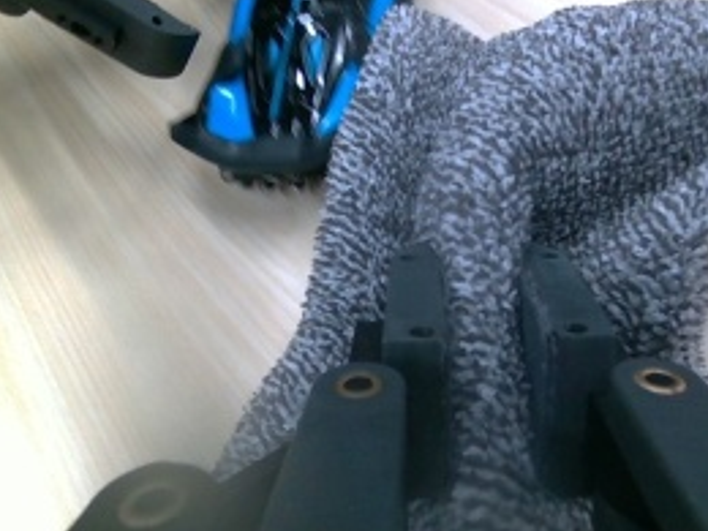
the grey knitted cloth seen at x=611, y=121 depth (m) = 0.083
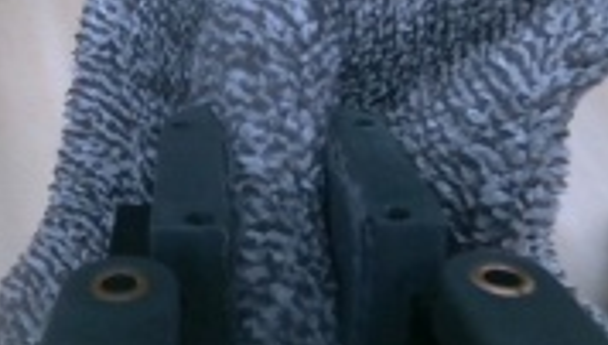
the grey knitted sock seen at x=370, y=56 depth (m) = 0.092
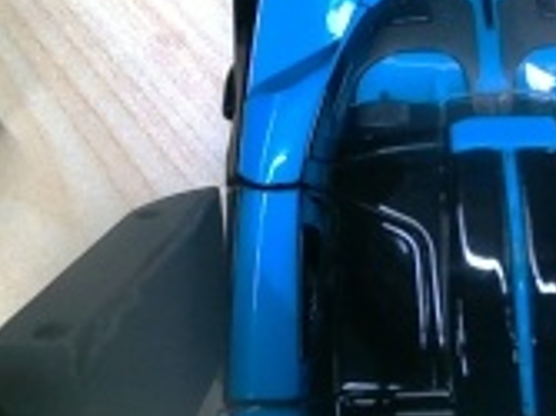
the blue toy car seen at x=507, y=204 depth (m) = 0.069
